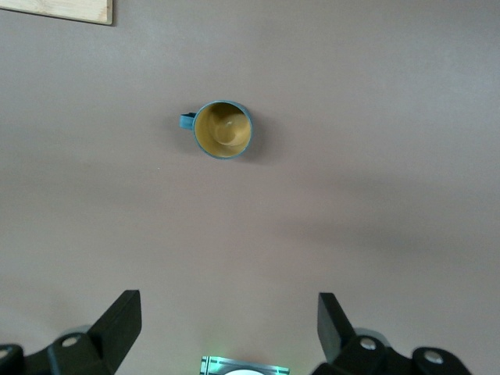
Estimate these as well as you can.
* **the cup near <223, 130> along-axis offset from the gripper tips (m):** 0.364
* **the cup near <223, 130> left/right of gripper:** left
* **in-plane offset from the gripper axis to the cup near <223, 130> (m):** left by 0.035 / up by 0.118
